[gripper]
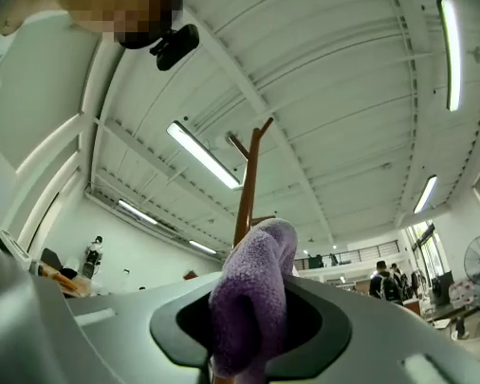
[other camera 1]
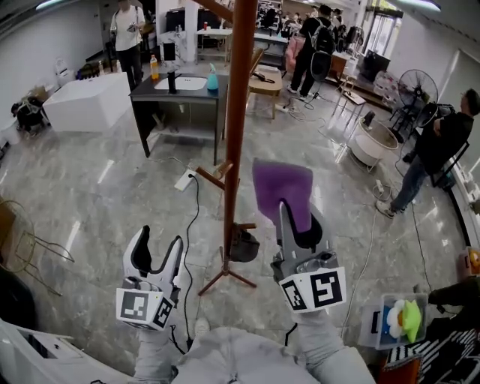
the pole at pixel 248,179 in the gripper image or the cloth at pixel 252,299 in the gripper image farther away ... pole
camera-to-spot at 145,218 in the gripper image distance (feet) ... 11.6
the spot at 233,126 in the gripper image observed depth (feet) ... 5.6
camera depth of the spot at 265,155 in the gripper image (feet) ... 6.5
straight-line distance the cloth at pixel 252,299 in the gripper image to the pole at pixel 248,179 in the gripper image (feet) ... 1.1
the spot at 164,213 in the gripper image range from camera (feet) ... 12.2
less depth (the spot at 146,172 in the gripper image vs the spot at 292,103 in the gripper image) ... spot at 292,103 in the gripper image
